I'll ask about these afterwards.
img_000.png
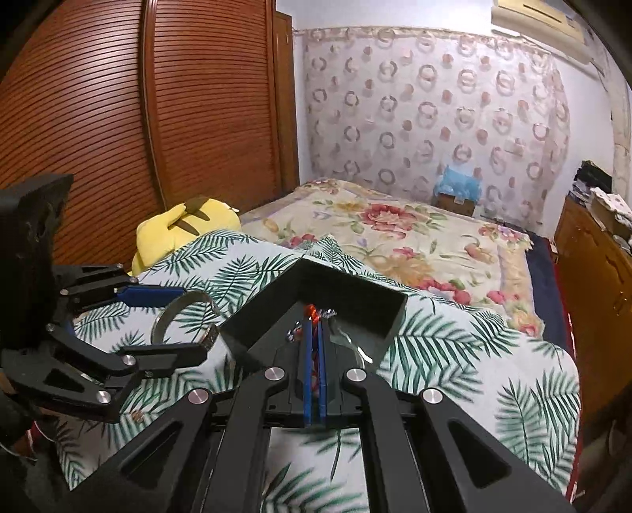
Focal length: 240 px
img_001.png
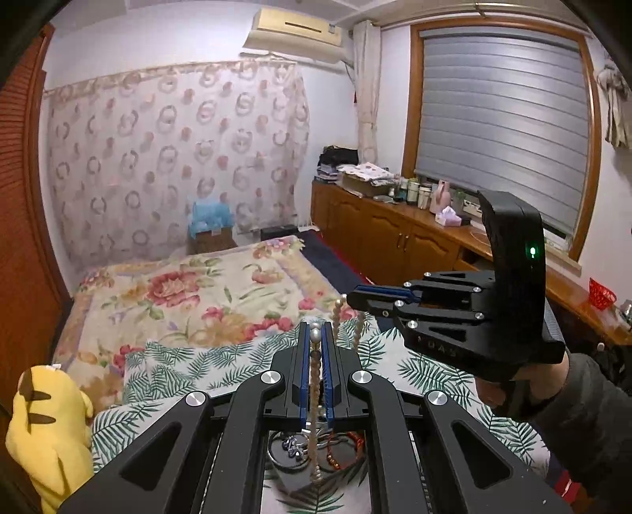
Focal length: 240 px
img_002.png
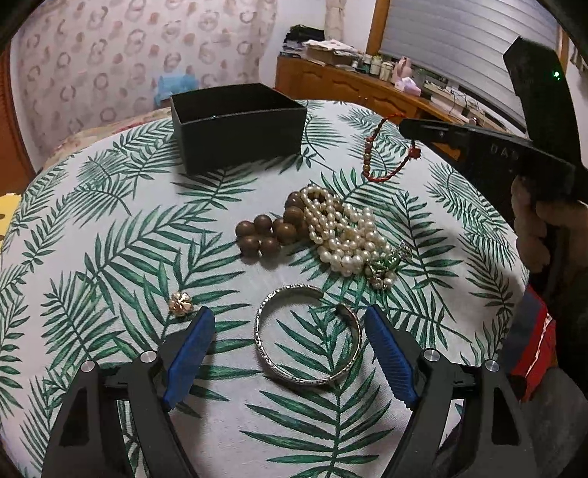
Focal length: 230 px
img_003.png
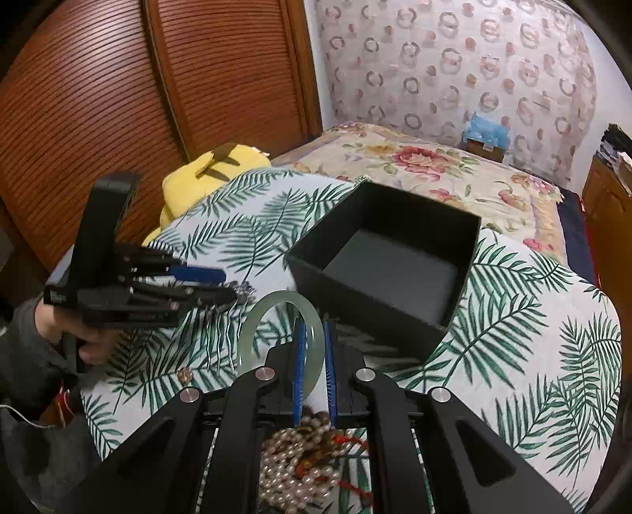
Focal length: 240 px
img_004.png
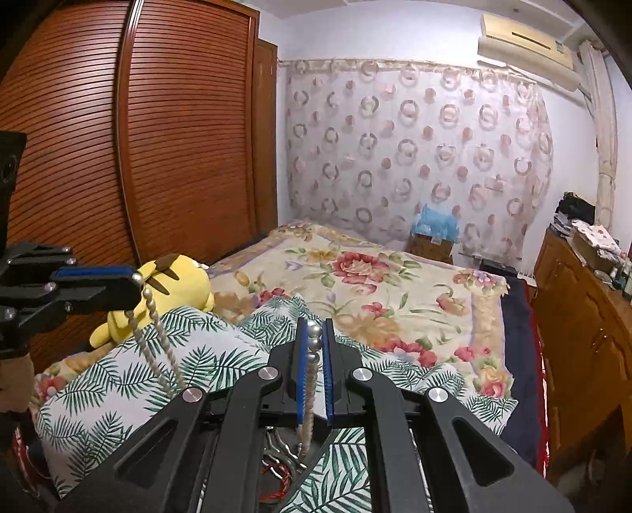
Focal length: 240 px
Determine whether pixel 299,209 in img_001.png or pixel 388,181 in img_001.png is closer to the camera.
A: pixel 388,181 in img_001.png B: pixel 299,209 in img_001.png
A

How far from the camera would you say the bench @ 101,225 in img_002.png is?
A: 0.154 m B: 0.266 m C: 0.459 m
A

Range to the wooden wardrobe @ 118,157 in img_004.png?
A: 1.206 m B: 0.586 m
B

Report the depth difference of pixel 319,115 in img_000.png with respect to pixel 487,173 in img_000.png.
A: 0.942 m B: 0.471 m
B

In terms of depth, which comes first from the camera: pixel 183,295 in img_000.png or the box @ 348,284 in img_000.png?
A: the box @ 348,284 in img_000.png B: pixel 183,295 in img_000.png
B

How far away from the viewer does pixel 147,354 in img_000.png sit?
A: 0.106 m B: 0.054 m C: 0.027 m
A

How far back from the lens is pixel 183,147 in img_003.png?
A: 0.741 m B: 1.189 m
A

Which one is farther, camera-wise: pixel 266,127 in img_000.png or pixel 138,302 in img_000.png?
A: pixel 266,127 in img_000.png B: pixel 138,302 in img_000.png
A

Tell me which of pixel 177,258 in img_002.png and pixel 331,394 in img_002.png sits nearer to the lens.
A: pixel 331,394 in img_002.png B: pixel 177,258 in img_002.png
A

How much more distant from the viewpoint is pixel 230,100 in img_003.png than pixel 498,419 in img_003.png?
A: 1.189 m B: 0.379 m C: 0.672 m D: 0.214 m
C

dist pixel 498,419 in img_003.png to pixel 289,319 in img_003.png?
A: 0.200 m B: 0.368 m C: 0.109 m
A

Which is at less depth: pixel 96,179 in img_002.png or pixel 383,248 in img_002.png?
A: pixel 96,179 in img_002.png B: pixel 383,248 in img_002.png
B

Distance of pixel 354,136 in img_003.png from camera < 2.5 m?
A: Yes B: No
A

